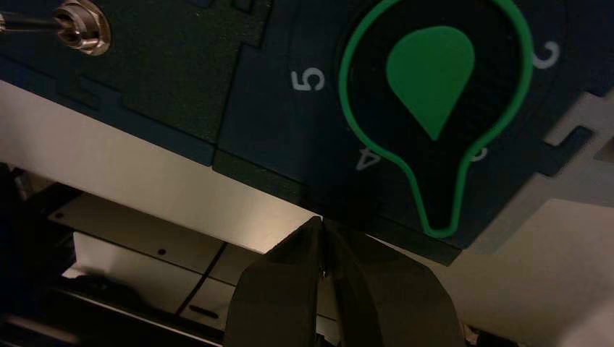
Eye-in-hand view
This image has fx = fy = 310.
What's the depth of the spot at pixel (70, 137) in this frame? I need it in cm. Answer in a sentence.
In camera coordinates, the spot at pixel (70, 137) has a depth of 23.5 cm.

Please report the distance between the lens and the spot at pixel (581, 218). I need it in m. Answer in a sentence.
The estimated depth of the spot at pixel (581, 218) from the camera is 0.196 m.

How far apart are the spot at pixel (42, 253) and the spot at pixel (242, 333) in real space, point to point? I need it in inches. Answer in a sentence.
The distance of the spot at pixel (42, 253) from the spot at pixel (242, 333) is about 14.6 in.

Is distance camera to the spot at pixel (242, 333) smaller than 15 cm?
yes

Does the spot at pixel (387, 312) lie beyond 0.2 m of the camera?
no

